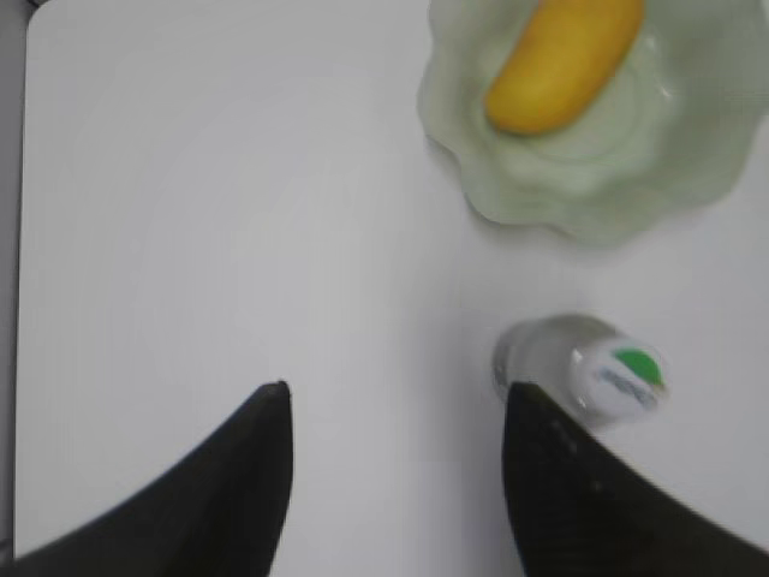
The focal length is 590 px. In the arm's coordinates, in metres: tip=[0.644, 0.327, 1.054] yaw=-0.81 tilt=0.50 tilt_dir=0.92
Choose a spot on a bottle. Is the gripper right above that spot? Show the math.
Bottle: pixel (604, 378)
Going straight down, the gripper lands at: (425, 372)
Error right in the picture ≈ 0.069 m
Error up in the picture ≈ 0.007 m
Picture right, in the arm's axes = (cos(yaw), sin(yaw)) = (cos(-0.81), sin(-0.81)) = (0.689, -0.724)
Picture up, in the arm's axes = (-sin(yaw), cos(yaw)) = (0.724, 0.689)
Move = error right × picture right + error up × picture up = 0.069 × (0.689, -0.724) + 0.007 × (0.724, 0.689) = (0.053, -0.045) m
Goal = tip + move = (0.644, 0.327) + (0.053, -0.045) = (0.697, 0.282) m
Length of the move = √(0.053² + (-0.045)²) = 0.070 m
Lined up (within 0.02 m)? 0.070 ≥ 0.02, so no
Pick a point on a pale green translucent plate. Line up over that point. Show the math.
Pale green translucent plate: pixel (661, 144)
Going straight down, the gripper lands at: (425, 372)
Error right in the picture ≈ 0.153 m
Error up in the picture ≈ 0.149 m
Picture right, in the arm's axes = (cos(yaw), sin(yaw)) = (cos(-0.81), sin(-0.81)) = (0.689, -0.724)
Picture up, in the arm's axes = (-sin(yaw), cos(yaw)) = (0.724, 0.689)
Move = error right × picture right + error up × picture up = 0.153 × (0.689, -0.724) + 0.149 × (0.724, 0.689) = (0.213, -0.008) m
Goal = tip + move = (0.644, 0.327) + (0.213, -0.008) = (0.857, 0.319) m
Length of the move = √(0.213² + (-0.008)²) = 0.213 m
Lined up to begin with (within 0.02 m)? 0.213 ≥ 0.02, so no
